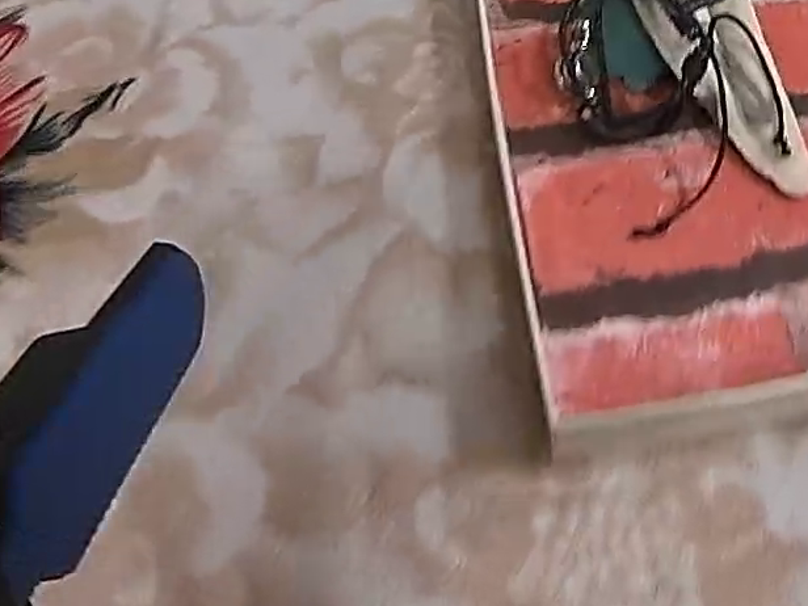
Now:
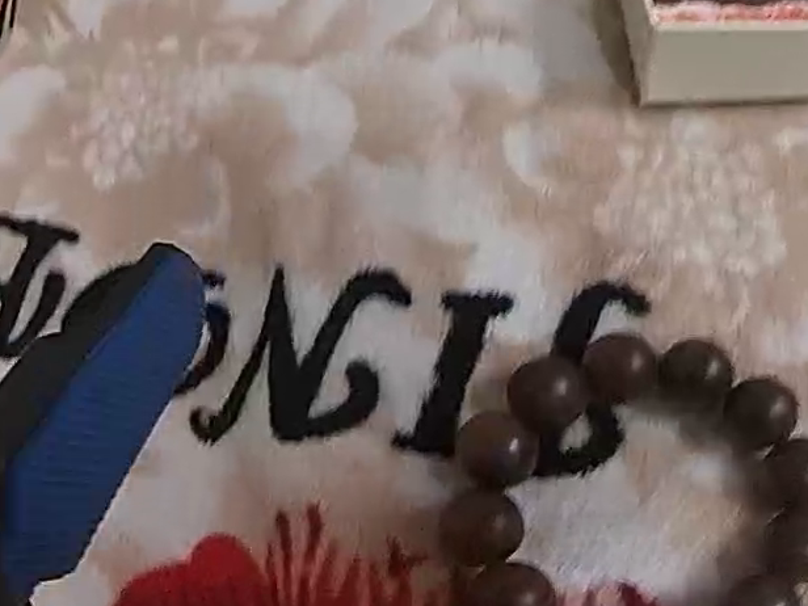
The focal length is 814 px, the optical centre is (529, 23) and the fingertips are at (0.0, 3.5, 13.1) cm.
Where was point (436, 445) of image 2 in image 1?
out of view
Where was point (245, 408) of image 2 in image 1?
out of view
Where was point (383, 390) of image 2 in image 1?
out of view
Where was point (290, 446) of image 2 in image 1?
out of view
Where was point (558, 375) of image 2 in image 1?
out of view
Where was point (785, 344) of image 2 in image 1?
out of view
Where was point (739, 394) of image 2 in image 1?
out of view
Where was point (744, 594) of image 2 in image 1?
out of view
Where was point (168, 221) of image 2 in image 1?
[103, 586]
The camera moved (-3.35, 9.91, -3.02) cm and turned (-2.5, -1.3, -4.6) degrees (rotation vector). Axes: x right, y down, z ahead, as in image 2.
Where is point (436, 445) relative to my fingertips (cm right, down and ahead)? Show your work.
In image 1: out of view, so can't triangulate
Depth by eye ≈ 17.6 cm
Right of the camera ≈ -2.3 cm
Down from the camera ≈ 10.2 cm
From the fingertips = (right, down, depth) − fingertips = (-2.3, 10.2, 17.6) − (0.0, 3.5, 13.1) = (-2.3, 6.7, 4.5) cm
Between the fingers? no
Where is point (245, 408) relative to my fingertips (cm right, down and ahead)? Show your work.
In image 1: out of view, so can't triangulate
Depth by eye ≈ 18.0 cm
Right of the camera ≈ -7.2 cm
Down from the camera ≈ 9.7 cm
From the fingertips = (right, down, depth) − fingertips = (-7.2, 9.7, 18.0) − (0.0, 3.5, 13.1) = (-7.2, 6.2, 4.9) cm
Between the fingers? no
